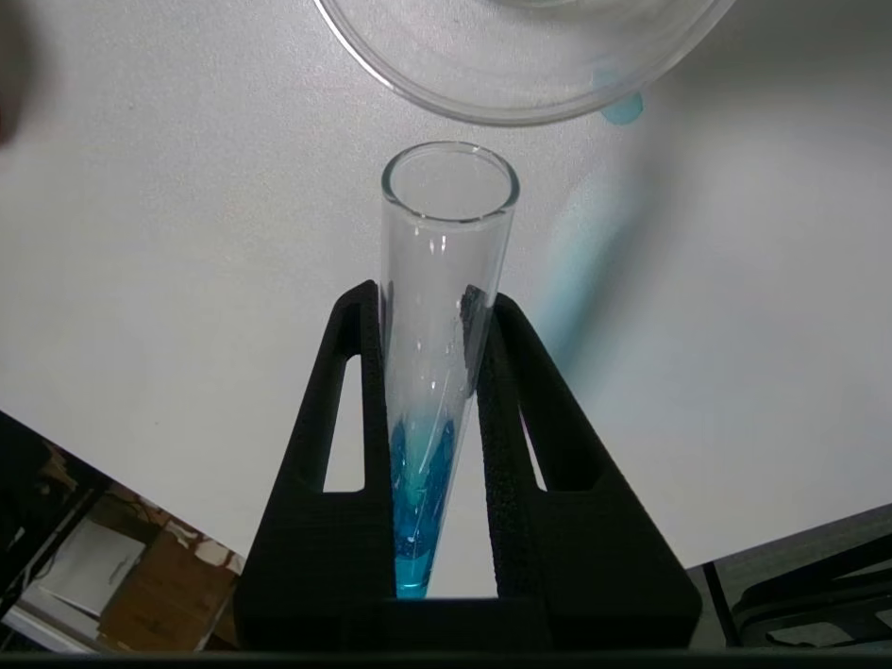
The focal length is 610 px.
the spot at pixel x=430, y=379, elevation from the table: 9.4 centimetres.
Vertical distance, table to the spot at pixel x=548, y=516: 12.6 centimetres.
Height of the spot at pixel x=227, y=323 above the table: 0.0 centimetres.
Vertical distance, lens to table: 17.2 centimetres.
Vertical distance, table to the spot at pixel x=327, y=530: 13.7 centimetres.
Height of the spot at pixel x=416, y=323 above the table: 9.3 centimetres.
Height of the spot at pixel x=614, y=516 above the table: 12.3 centimetres.
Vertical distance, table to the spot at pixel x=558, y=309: 0.0 centimetres.
